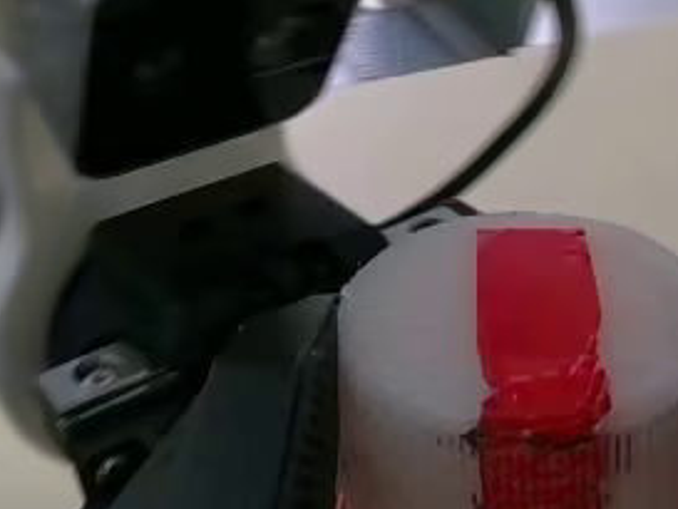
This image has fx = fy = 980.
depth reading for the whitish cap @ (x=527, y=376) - 3 inches
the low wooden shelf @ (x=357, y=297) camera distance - No low wooden shelf visible
